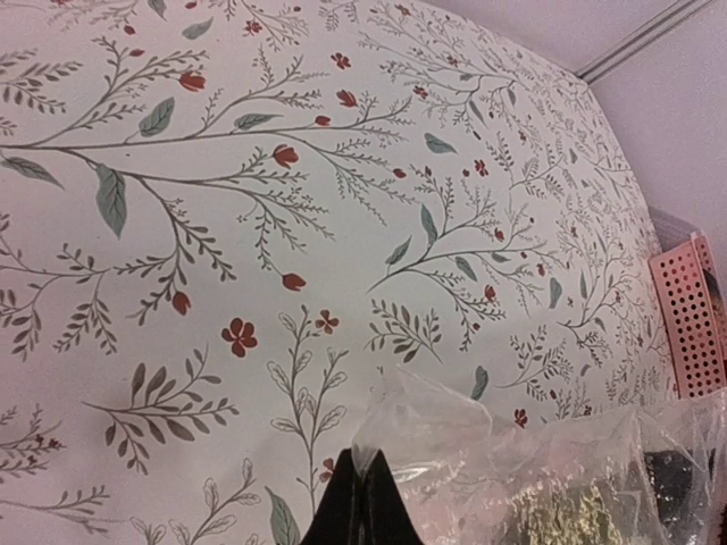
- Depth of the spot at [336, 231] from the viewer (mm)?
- 214 mm
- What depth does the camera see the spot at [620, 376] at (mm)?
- 338 mm
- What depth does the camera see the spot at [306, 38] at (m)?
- 0.253 m
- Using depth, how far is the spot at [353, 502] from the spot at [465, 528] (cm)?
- 17.3 cm
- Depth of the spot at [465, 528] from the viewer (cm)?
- 19.2 cm
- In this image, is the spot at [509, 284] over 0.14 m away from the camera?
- Yes
